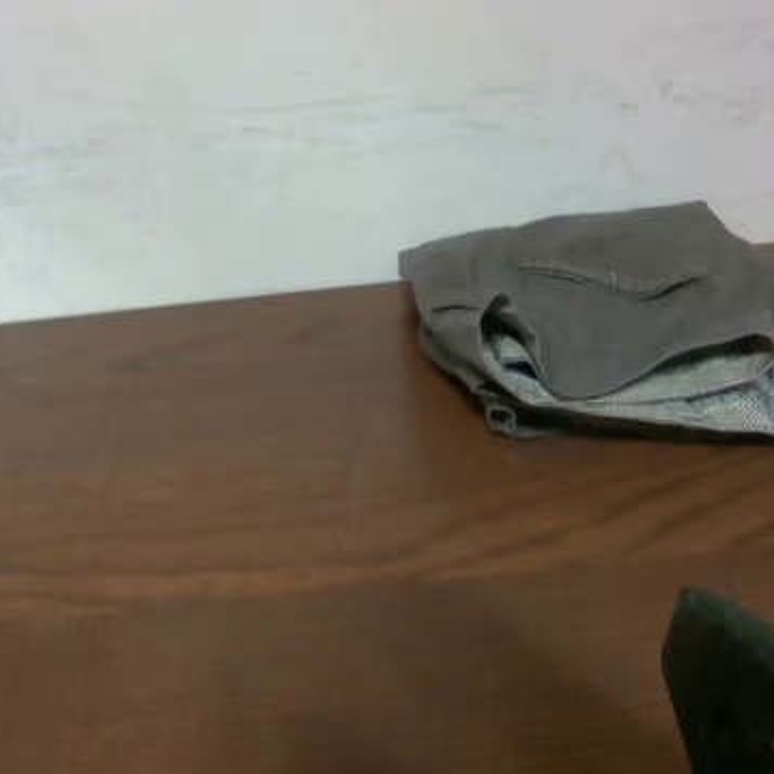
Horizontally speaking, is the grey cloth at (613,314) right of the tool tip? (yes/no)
yes

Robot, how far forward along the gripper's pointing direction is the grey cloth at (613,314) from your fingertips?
34.8cm

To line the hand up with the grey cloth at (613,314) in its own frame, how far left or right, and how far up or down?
right by 18.1cm; down by 7.1cm

